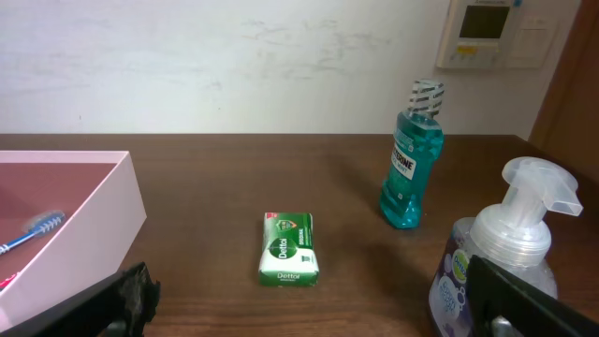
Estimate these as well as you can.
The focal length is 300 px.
**Question:** How far forward until the jaws are level with the teal mouthwash bottle at <418, 134>?
A) 414 millimeters
B) 707 millimeters
C) 243 millimeters
**Answer:** C) 243 millimeters

**Question:** Determine if the end effector, advanced 40 millimeters along its pointing direction, would still be short of the pump bottle at <504, 235>.
A) No
B) Yes
**Answer:** B) Yes

**Question:** What is the fingertip distance to the green soap packet at <287, 261>?
A) 371 millimeters
B) 202 millimeters
C) 111 millimeters
**Answer:** B) 202 millimeters

**Question:** sideways move needed to align with the teal mouthwash bottle at <418, 134>?
A) right 130 millimeters
B) left 130 millimeters
**Answer:** A) right 130 millimeters

